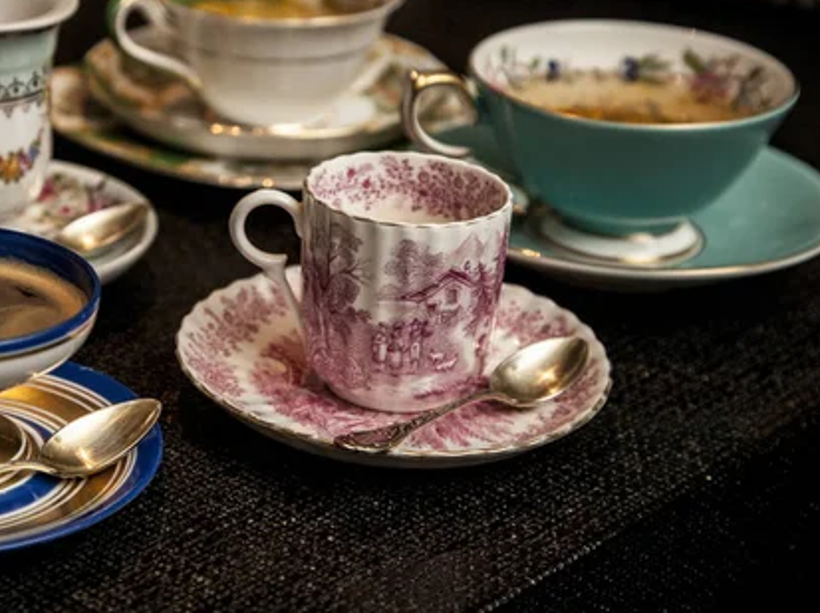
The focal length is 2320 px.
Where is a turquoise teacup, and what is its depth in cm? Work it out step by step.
Pixel: (610, 147)
Edges: (404, 104), (777, 123)
Size in the image = √((777 - 404)² + (123 - 104)²) = 373 px
Physical size ≈ 12.7 cm
Distance from the camera = focal length × physical size / size in the image = 2320 × 12.7 / 373 = 79.0 cm
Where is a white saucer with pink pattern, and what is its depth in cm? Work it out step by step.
Pixel: (308, 417)
Edges: (177, 358), (602, 405)
Size in the image = √((602 - 177)² + (405 - 358)²) = 428 px
Physical size ≈ 12.6 cm
Distance from the camera = focal length × physical size / size in the image = 2320 × 12.6 / 428 = 68.3 cm
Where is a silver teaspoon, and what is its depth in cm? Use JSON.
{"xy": [54, 459], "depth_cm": 63.3}
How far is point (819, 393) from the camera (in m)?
0.732
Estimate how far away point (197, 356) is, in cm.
69.5
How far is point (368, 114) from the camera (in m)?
0.903
